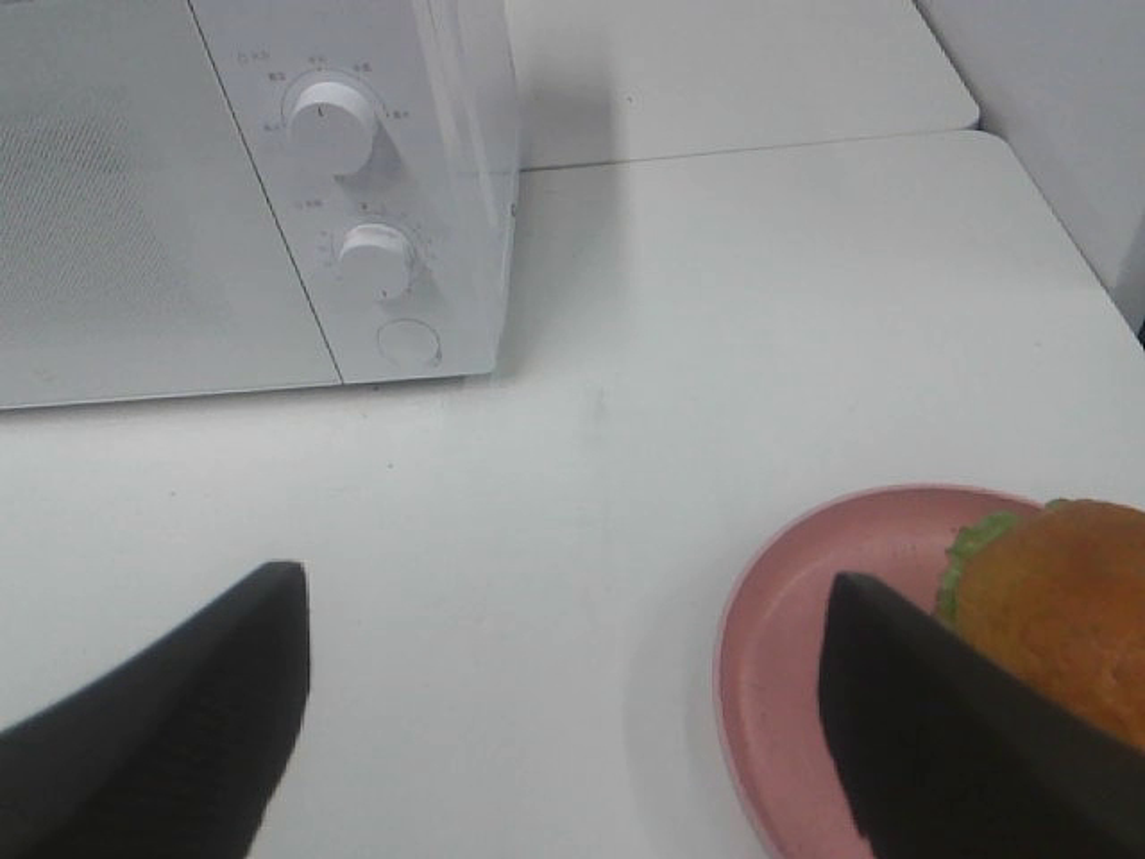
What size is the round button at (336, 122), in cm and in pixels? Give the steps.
Physical span ≈ 3.8 cm
Opposite edges: (310, 162), (359, 89)
Apparent span = √((359 - 310)² + (162 - 89)²) = 88 px
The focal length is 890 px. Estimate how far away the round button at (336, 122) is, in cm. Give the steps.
Depth = focal length × physical span / apparent span = 890 × 3.8 / 88 = 38.4 cm
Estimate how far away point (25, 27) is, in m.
0.367
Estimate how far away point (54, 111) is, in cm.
39.4
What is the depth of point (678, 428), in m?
0.492
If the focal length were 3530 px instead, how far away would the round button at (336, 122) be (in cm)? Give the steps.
Depth = focal length × physical span / apparent span = 3530 × 3.8 / 88 = 152.4 cm
